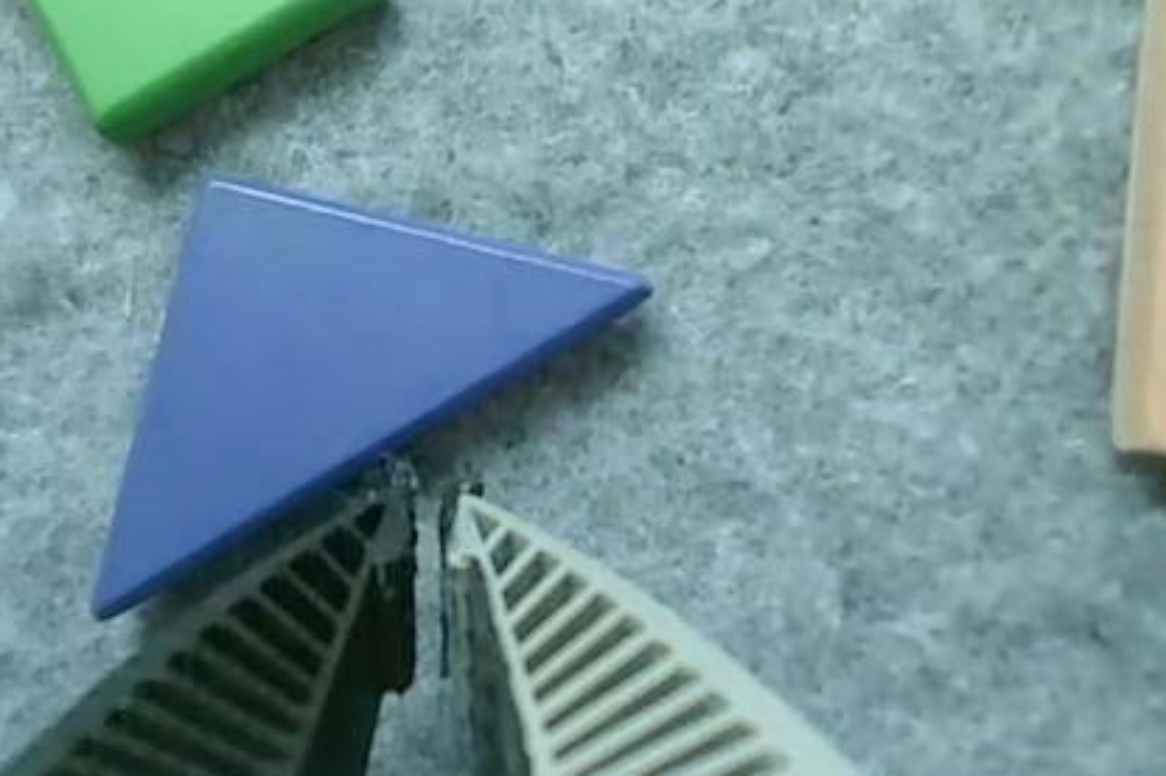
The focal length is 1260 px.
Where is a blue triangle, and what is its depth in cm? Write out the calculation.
Location: (332, 326)
Edge pixels: (212, 182), (375, 454)
Size in pixels = sqrt((375 - 212)^2 + (454 - 182)^2) = 317 px
True size ≈ 3.3 cm
Distance from the camera = focal length * true size / size in pixels = 1260 * 3.3 / 317 = 13.1 cm
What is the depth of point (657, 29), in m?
0.14
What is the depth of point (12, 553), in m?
0.14
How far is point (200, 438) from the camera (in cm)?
12.8
